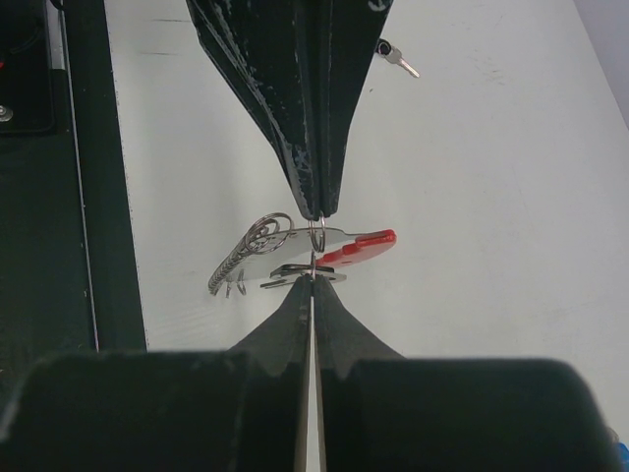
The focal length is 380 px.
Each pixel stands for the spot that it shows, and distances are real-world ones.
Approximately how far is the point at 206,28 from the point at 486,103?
46.8cm

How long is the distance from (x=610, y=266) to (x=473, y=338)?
0.245 m

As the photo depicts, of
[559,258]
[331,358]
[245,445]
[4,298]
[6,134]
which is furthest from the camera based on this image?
[559,258]

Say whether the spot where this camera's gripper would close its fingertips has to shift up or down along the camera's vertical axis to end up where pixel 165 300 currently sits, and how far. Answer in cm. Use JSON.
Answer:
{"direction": "down", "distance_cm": 3.2}

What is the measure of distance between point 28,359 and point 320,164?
28.4 cm

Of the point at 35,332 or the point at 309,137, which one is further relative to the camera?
the point at 35,332

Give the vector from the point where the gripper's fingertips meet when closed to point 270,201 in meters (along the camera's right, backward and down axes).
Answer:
(-0.042, -0.221, -0.056)

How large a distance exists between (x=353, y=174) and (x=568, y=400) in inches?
15.22

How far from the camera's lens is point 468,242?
0.431m

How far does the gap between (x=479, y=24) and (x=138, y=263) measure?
545 mm

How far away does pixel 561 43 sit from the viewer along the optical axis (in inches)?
22.98

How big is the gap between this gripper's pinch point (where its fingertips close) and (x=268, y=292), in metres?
0.204

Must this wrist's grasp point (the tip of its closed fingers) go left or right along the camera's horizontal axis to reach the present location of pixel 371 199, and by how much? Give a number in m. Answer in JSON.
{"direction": "right", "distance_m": 0.060}

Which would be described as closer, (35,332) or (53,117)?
(35,332)

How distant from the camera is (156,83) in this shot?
14.42 inches

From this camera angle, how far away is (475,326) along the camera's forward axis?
40.6 cm

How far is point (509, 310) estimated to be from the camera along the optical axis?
425 millimetres

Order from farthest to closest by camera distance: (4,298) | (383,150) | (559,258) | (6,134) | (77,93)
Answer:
(559,258), (383,150), (77,93), (6,134), (4,298)

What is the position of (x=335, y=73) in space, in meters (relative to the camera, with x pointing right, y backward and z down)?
(0.005, -0.100, -0.044)

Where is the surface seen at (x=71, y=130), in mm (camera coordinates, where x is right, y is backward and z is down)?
(-212, -330, -96)

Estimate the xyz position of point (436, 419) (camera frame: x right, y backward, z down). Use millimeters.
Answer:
(10, -30, 14)

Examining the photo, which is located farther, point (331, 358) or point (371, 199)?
point (371, 199)

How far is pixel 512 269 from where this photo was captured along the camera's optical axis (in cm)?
44.1

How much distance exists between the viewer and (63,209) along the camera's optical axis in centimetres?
31.0

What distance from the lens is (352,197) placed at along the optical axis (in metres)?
0.400

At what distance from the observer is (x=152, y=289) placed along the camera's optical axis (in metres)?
0.319

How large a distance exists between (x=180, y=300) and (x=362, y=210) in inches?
7.76
